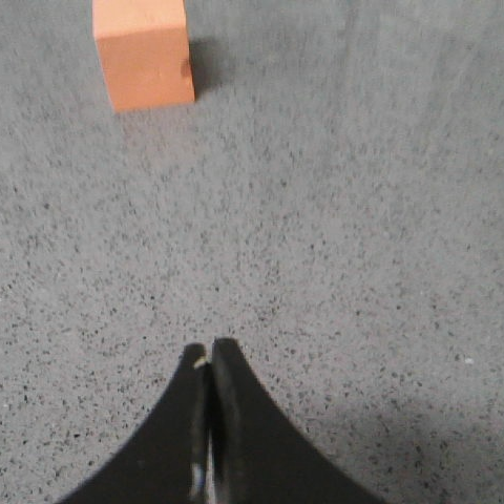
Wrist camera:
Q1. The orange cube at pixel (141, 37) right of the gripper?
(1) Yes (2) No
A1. 2

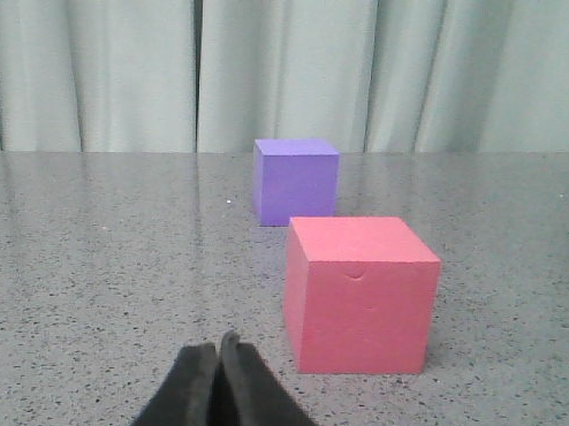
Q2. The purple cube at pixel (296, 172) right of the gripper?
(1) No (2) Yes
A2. 2

